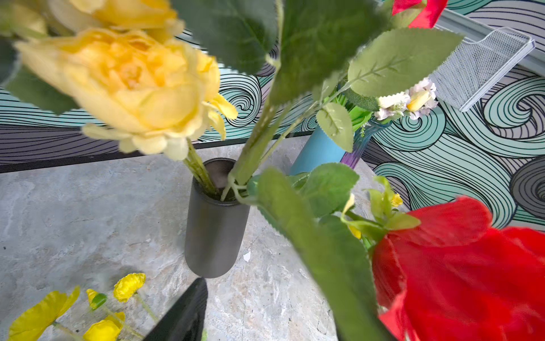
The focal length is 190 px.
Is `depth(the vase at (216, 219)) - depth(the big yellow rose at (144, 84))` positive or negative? positive
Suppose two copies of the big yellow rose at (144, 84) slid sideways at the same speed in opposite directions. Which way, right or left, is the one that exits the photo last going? right
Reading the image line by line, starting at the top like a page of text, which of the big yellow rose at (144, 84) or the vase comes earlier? the big yellow rose
